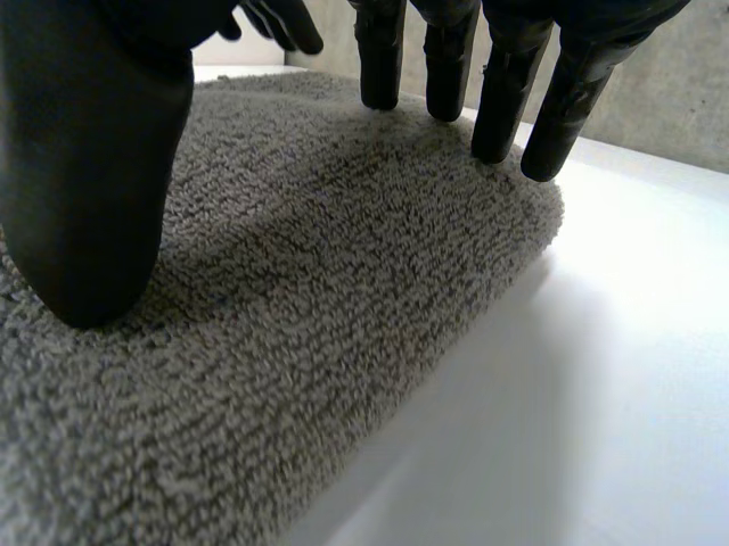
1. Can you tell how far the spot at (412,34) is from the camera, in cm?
69
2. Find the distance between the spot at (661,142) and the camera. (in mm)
524
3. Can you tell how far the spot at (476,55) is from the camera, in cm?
64
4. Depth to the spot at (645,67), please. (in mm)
513
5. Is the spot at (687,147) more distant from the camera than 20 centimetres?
Yes.
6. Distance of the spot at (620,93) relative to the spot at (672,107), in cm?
6
